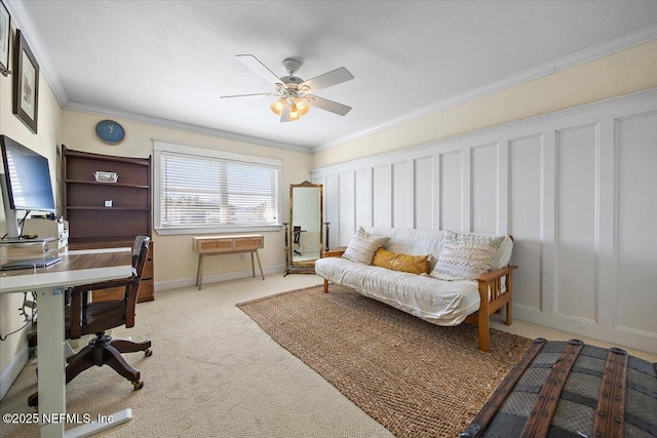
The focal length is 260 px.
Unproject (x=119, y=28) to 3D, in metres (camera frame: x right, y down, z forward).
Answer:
(-1.58, -1.44, 1.99)

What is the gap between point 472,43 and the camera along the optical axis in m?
2.16

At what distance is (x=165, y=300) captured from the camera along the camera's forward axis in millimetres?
3445

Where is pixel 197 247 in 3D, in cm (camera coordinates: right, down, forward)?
(-195, 43, 392)

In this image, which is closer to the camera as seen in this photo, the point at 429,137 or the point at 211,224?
the point at 429,137

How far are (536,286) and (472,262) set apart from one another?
2.48ft

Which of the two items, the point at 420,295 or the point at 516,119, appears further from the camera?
the point at 516,119

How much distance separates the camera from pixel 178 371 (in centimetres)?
188

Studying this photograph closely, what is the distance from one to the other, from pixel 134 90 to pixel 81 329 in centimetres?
264

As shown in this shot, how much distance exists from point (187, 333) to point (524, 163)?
3.72 m

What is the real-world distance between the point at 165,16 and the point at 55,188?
2.42 meters

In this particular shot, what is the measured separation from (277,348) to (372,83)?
2.77m

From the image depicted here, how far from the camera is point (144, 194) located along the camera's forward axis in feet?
12.0

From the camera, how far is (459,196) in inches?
125

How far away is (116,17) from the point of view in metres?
1.89

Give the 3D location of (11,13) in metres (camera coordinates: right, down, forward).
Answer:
(-2.10, -1.36, 1.74)

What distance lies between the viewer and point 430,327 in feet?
8.39

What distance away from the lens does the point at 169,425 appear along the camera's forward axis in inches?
55.2

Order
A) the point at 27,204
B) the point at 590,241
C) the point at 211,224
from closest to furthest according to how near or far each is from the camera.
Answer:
the point at 27,204 < the point at 590,241 < the point at 211,224

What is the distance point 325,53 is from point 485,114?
1.94 m

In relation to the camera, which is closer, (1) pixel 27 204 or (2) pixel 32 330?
(1) pixel 27 204

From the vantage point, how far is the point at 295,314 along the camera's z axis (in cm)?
290

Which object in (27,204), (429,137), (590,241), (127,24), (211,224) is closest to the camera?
(27,204)
